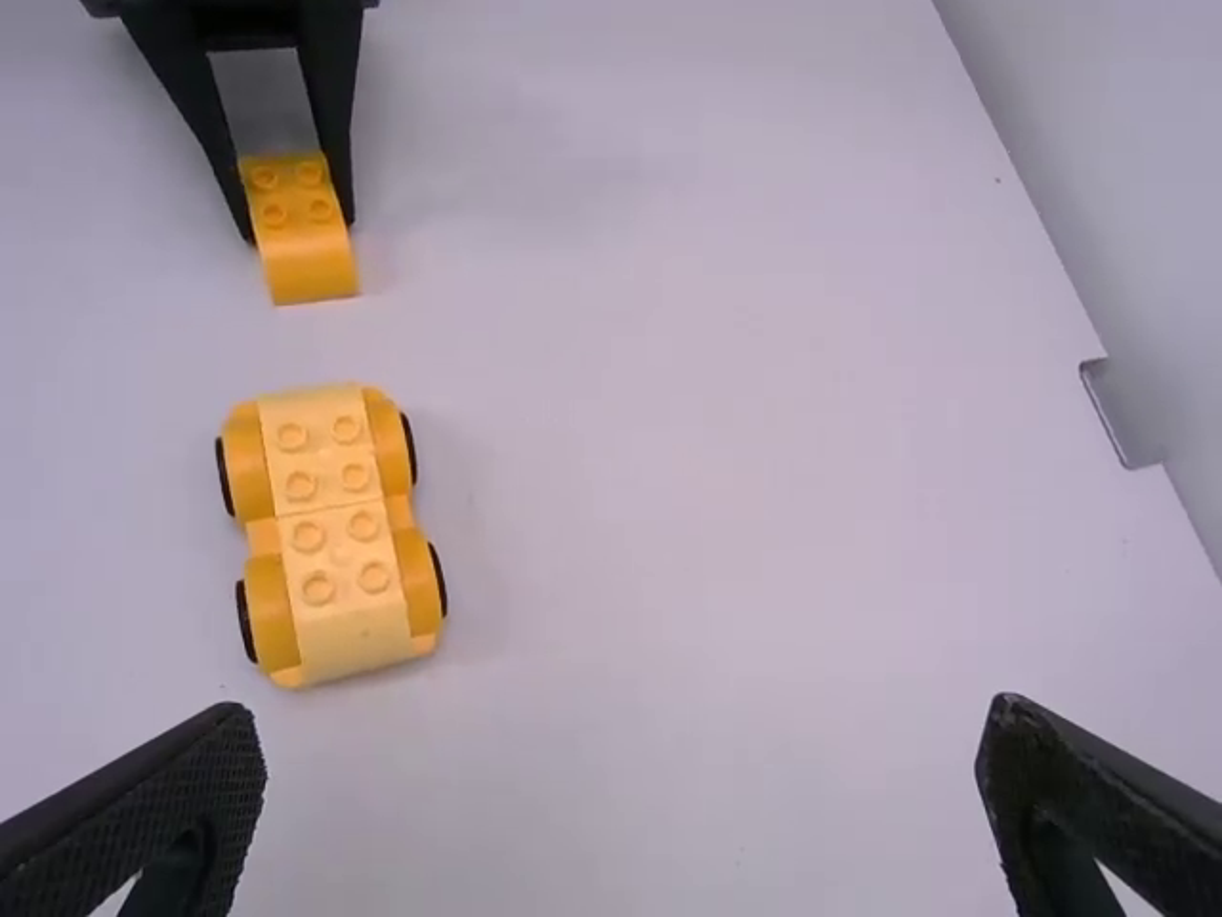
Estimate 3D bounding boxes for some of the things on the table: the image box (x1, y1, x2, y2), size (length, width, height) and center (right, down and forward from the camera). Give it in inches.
yellow toy car: [216, 386, 447, 688], [3.5, 2.3, 1.6], [-3.5, 1.0, 9.5] in

